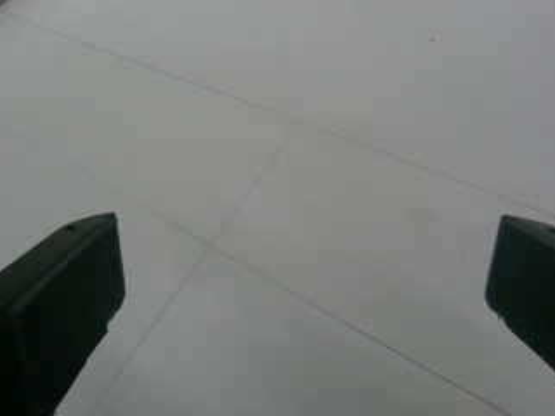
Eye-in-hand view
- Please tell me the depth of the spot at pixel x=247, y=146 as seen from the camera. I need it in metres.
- Approximately 0.226 m.
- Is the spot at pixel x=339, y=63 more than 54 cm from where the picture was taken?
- No.
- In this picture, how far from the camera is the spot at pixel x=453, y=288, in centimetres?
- Approximately 17.1 cm.
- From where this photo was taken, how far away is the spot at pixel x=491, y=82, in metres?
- Approximately 0.225 m.
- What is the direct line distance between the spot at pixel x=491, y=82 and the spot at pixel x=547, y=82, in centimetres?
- Approximately 2.9 cm.
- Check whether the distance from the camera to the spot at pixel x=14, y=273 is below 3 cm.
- No.
